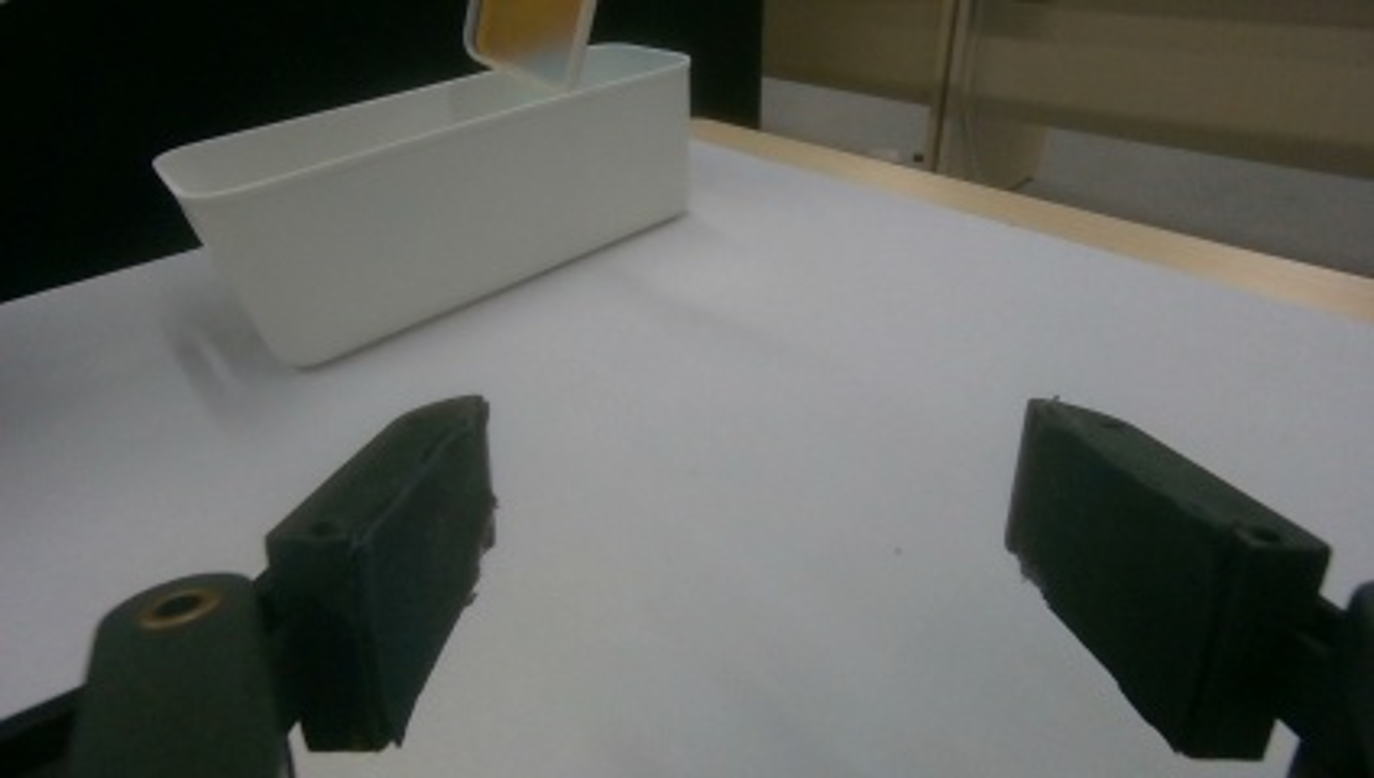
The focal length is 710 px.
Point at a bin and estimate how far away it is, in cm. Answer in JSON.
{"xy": [439, 196], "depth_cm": 33.6}
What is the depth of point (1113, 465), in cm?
7.9
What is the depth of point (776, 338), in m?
0.332
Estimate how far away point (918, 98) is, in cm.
158.3
